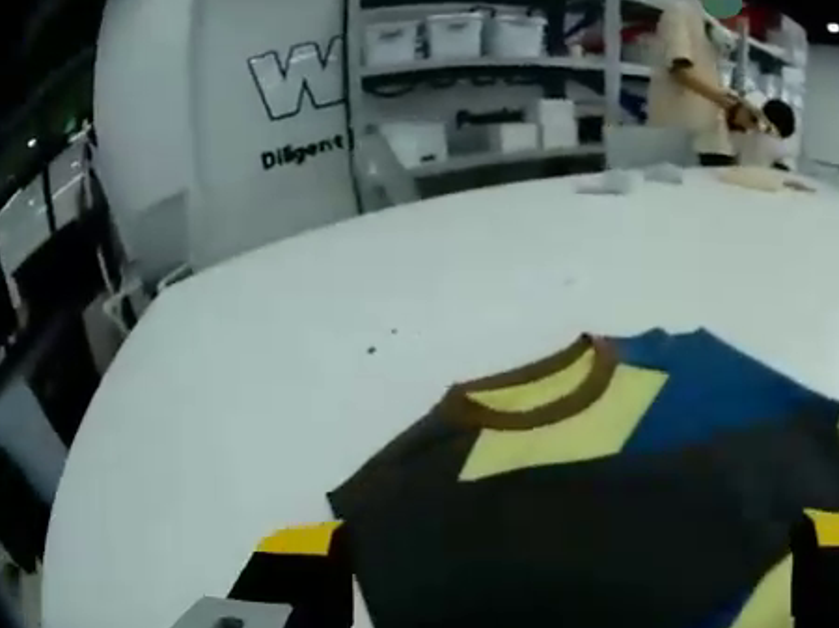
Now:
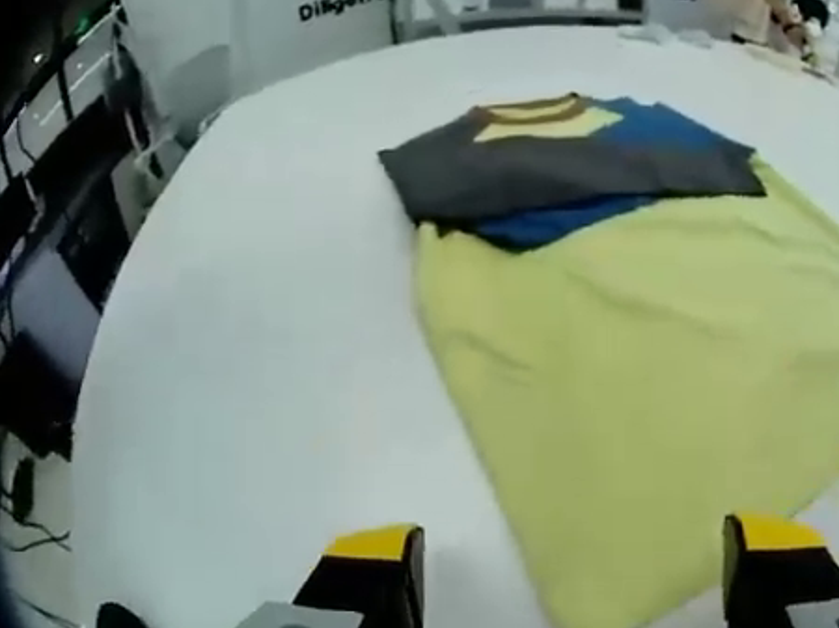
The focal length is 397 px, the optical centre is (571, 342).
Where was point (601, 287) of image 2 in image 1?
out of view
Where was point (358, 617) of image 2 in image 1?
on the gripper
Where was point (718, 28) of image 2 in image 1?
[684, 154]
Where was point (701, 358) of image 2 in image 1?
out of view
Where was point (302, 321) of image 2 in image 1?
out of view
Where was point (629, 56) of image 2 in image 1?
[590, 232]
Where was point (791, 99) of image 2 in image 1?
[792, 248]
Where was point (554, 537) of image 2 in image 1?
out of view
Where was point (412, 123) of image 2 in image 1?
[286, 440]
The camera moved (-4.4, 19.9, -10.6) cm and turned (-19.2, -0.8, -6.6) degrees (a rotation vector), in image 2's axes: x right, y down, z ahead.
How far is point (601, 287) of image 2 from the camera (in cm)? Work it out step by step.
In image 1: out of view, so can't triangulate
Depth by eye ≈ 21.2 cm
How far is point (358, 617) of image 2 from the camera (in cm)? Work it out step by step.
In image 1: it moves with the camera, so can't triangulate
Depth by eye ≈ 5.5 cm
